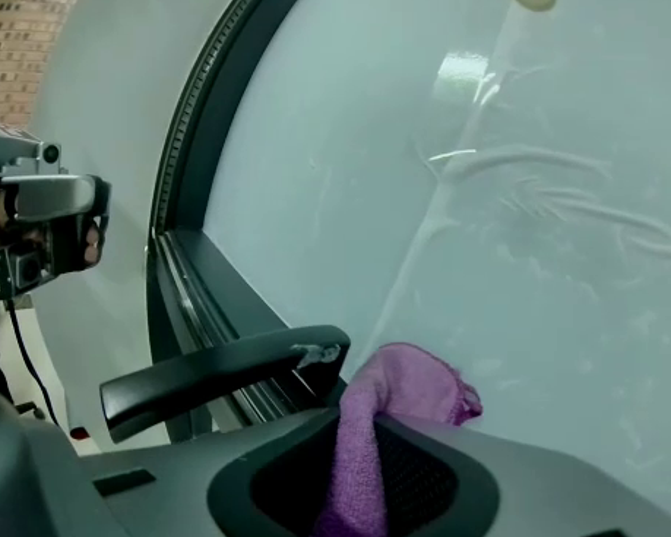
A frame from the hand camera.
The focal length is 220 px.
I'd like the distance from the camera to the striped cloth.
no striped cloth visible

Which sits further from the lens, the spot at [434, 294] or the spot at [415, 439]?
the spot at [434, 294]

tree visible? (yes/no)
no

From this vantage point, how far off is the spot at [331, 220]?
approximately 18.9 cm

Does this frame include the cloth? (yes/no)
yes

